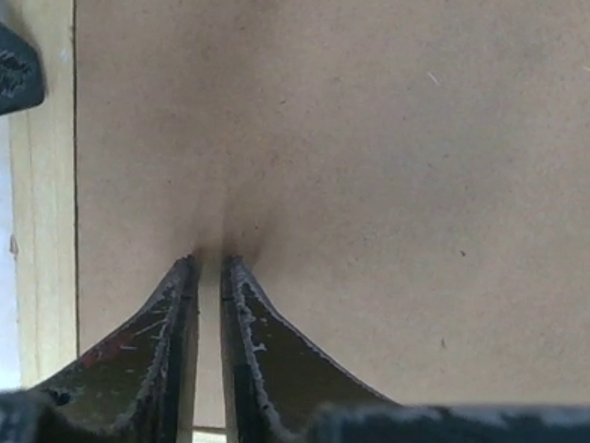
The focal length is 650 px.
Which lies at the greater depth: pixel (161, 377) or pixel (66, 129)?
Answer: pixel (66, 129)
Guess how far pixel (305, 123) is from the lens. Give it in inches. Digits only.
Answer: 5.6
What is the distance between pixel (305, 123) and pixel (491, 266), measured point to point? Give it in inches. Digits only.
Answer: 2.1
